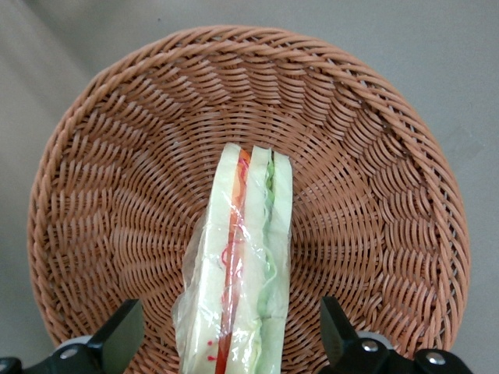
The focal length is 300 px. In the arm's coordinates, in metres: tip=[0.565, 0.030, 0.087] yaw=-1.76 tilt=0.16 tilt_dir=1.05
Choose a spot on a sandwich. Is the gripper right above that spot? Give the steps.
Sandwich: at (248, 249)
Spot straight below the gripper: (229, 288)
Error right in the picture ≈ 0.009 m
Error up in the picture ≈ 0.020 m
Picture right, in the arm's axes = (cos(yaw), sin(yaw)) = (cos(-1.76), sin(-1.76)) = (-0.188, -0.982)
Picture up, in the arm's axes = (-sin(yaw), cos(yaw)) = (0.982, -0.188)
Move = error right × picture right + error up × picture up = 0.009 × (-0.188, -0.982) + 0.020 × (0.982, -0.188) = (0.018, -0.013) m
Target = tip + move = (0.565, 0.030) + (0.018, -0.013) = (0.583, 0.017) m
Distance to move = √(0.018² + (-0.013)²) = 0.022 m
Lined up (within 0.02 m)? 0.022 ≥ 0.02, so no
